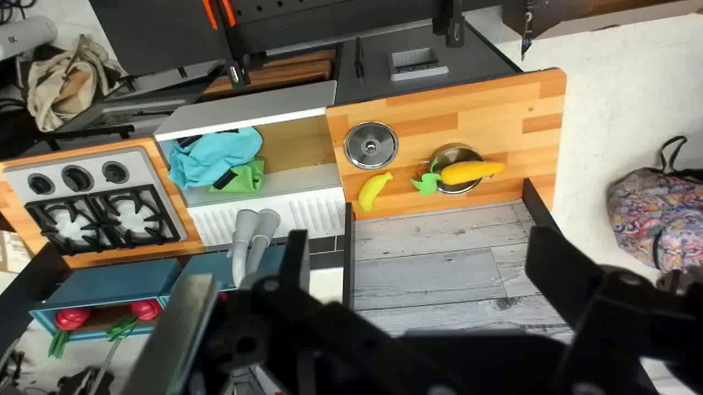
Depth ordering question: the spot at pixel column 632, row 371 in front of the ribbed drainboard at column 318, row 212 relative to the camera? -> Yes
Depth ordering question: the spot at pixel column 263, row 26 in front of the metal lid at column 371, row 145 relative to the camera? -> Yes
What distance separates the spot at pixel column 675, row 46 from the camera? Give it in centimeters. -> The camera is 117.3 centimeters from the spot at pixel column 675, row 46.
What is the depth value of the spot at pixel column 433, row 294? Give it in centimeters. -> 62.7 centimeters, roughly.
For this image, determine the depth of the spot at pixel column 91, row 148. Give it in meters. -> That's 0.750 meters.
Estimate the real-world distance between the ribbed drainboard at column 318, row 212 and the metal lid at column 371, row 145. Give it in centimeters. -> Roughly 18.4 centimeters in a straight line.
